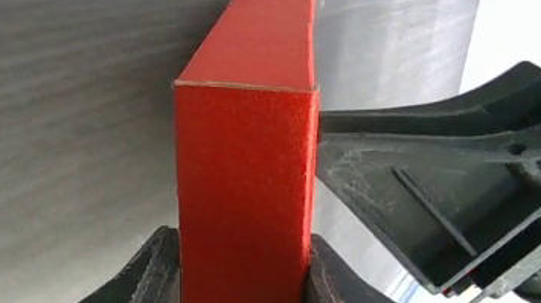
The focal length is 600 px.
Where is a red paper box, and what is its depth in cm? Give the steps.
Location: (246, 95)
Edge pixels: (180, 207), (311, 207)
Apparent span = 311 - 180 = 131 px
Physical span ~ 2.4 cm
Distance = focal length * physical span / apparent span = 600 * 2.4 / 131 = 11.0 cm
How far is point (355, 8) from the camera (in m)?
0.32
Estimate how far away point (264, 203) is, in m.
0.11
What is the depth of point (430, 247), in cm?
24.8
